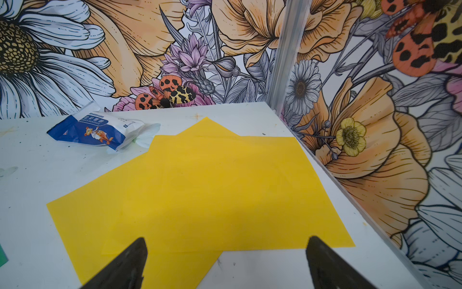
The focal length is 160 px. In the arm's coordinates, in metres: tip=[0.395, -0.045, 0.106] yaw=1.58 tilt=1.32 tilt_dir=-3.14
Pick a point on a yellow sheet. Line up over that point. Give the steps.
Yellow sheet: pixel (217, 191)
Spot straight below the gripper: (224, 287)
Error right in the picture ≈ -0.013 m
Error up in the picture ≈ 0.108 m
Picture right, in the arm's axes = (cos(yaw), sin(yaw)) = (cos(1.58), sin(1.58)) = (-0.009, 1.000)
Picture up, in the arm's axes = (-sin(yaw), cos(yaw)) = (-1.000, -0.009)
Move = error right × picture right + error up × picture up = -0.013 × (-0.009, 1.000) + 0.108 × (-1.000, -0.009) = (-0.108, -0.014) m
New position = tip + move = (0.395, -0.045) + (-0.108, -0.014) = (0.287, -0.059) m
Distance to move = √((-0.108)² + (-0.014)²) = 0.109 m
Lined up before the move (within 0.02 m)? 0.109 ≥ 0.02, so no
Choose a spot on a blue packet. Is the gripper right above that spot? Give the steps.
Blue packet: pixel (89, 128)
Spot straight below the gripper: (224, 287)
Error right in the picture ≈ -0.243 m
Error up in the picture ≈ 0.199 m
Picture right, in the arm's axes = (cos(yaw), sin(yaw)) = (cos(1.58), sin(1.58)) = (-0.009, 1.000)
Picture up, in the arm's axes = (-sin(yaw), cos(yaw)) = (-1.000, -0.009)
Move = error right × picture right + error up × picture up = -0.243 × (-0.009, 1.000) + 0.199 × (-1.000, -0.009) = (-0.197, -0.245) m
New position = tip + move = (0.395, -0.045) + (-0.197, -0.245) = (0.198, -0.290) m
Distance to move = √((-0.197)² + (-0.245)²) = 0.314 m
Lined up (within 0.02 m)? 0.314 ≥ 0.02, so no
